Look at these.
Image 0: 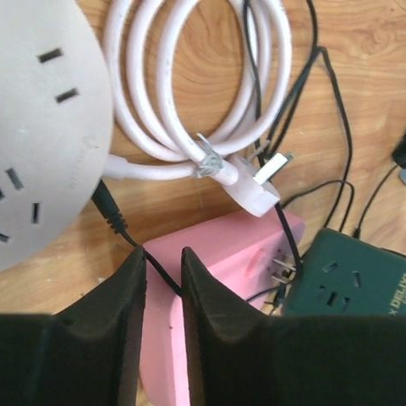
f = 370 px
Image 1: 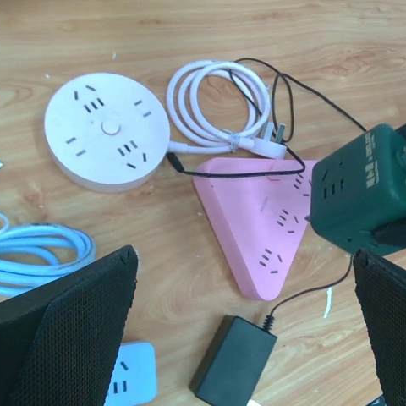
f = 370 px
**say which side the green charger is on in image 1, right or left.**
Right.

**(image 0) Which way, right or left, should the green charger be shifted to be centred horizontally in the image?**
Left.

